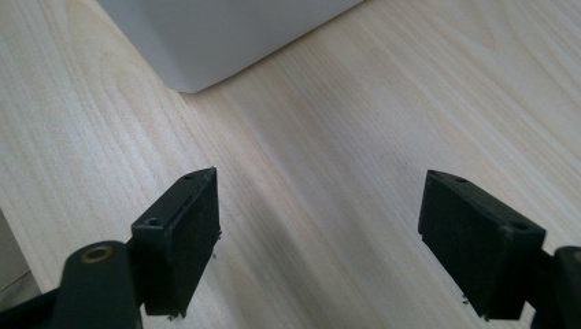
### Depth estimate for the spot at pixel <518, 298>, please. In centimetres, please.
About 6.9 cm.

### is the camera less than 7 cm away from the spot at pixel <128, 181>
no

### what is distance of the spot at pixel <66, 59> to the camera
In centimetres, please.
Approximately 15.0 cm.

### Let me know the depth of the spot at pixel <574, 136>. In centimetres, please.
14.4 cm, roughly.

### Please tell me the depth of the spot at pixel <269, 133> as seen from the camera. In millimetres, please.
141 mm or so.

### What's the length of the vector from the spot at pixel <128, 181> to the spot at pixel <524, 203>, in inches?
~7.1 in

